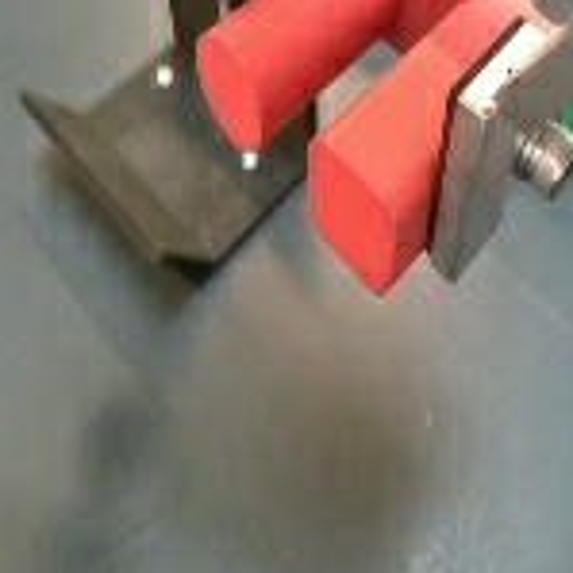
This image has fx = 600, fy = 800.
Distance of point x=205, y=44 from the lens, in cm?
~14.7 cm
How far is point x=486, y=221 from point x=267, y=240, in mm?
~203 mm
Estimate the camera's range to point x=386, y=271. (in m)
~0.126 m
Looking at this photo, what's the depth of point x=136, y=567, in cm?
~25.1 cm
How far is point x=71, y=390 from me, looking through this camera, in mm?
~287 mm
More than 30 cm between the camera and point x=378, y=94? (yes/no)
no
